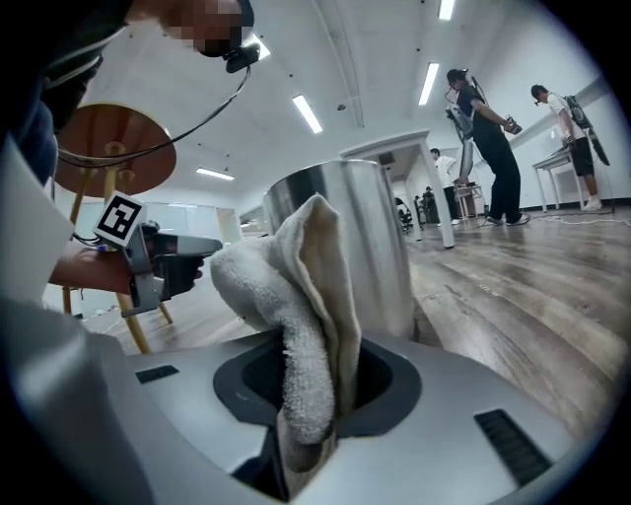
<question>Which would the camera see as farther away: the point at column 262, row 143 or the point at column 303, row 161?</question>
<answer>point at column 303, row 161</answer>
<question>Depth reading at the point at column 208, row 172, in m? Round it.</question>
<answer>3.3</answer>
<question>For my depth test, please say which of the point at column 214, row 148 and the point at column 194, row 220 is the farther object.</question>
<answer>point at column 194, row 220</answer>
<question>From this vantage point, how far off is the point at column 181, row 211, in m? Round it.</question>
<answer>3.4</answer>
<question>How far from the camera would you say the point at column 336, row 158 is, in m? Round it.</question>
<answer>4.0</answer>
